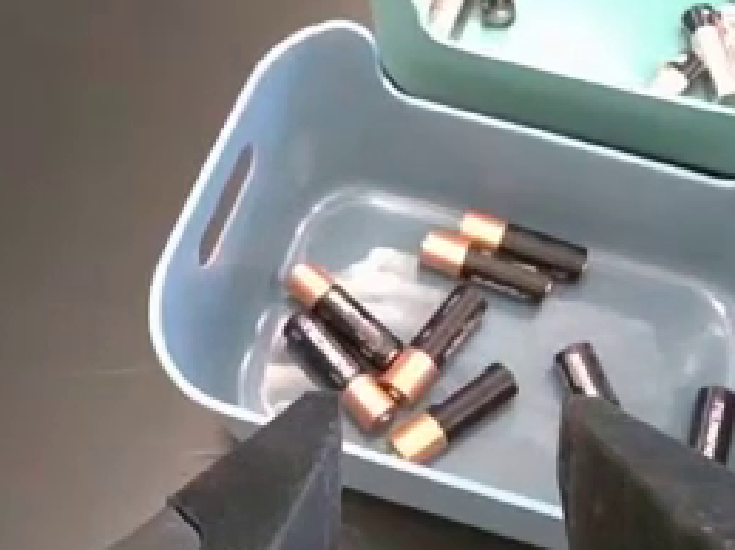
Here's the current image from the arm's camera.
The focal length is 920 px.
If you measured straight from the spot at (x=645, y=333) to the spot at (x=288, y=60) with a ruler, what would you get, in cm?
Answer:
16.0
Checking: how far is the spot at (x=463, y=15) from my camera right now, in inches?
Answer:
15.8
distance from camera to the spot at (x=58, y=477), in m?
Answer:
0.305
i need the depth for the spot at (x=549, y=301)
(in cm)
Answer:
33.9
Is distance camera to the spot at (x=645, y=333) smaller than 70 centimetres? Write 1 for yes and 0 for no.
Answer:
1
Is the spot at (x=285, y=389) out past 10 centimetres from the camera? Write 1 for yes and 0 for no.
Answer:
1
